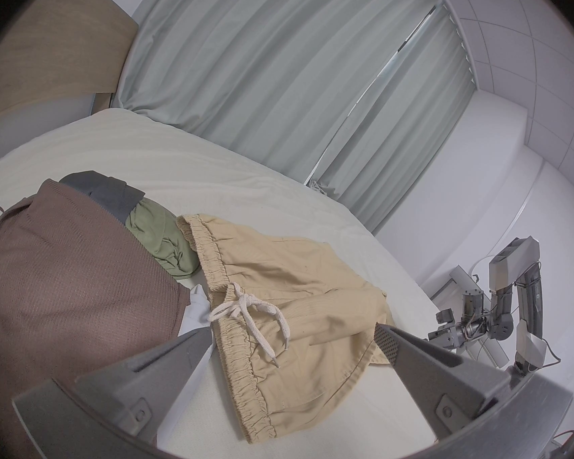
Operator: What's the distance between the surface at (147, 172) and the surface at (260, 201) (mm)? Just the number.
Robot: 346
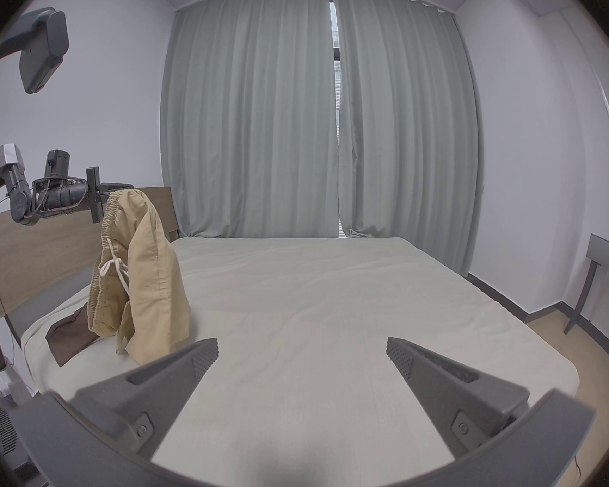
Operator: What's the distance between the surface at (220, 242) and the surface at (423, 166) (mm)? Just the number.
Robot: 1726
